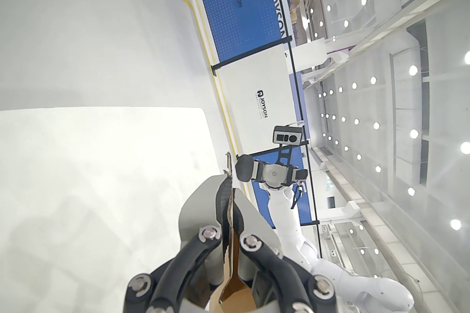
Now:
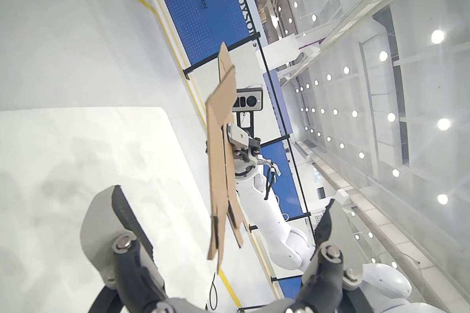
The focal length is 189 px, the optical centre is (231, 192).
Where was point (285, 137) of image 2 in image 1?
[304, 143]
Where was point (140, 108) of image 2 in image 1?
[186, 110]
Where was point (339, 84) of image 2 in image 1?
[364, 94]
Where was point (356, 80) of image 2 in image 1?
[382, 91]
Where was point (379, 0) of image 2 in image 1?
[416, 13]
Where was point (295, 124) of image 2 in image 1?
[313, 130]
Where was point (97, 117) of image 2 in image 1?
[155, 118]
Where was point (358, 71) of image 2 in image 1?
[385, 83]
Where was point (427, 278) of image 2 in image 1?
[428, 301]
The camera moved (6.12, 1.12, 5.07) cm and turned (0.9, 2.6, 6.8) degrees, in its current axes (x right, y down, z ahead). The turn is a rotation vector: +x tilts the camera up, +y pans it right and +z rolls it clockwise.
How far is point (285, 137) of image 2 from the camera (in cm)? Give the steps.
Match in image 1: (304, 143)
Lens distortion: small
With the camera's turn undone = (304, 143) rotated by (-0.9, -2.6, -6.8) degrees = (288, 139)
Disparity in x = 288 - 285 = 3 px, too small to triangulate
Depth by eye ≈ 299.4 cm
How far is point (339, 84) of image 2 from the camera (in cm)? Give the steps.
Match in image 1: (364, 94)
Lens distortion: too large to triangulate
Depth by eye ≈ 552.9 cm
